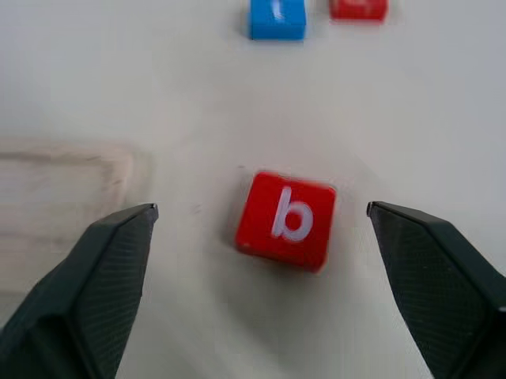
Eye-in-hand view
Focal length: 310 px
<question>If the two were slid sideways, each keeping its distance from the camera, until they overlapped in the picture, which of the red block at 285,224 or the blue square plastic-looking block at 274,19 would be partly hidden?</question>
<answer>the blue square plastic-looking block</answer>
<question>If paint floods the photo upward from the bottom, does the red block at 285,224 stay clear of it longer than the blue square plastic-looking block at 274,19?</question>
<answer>no</answer>
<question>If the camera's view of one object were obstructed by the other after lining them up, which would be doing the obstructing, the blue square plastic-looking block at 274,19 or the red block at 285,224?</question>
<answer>the red block</answer>
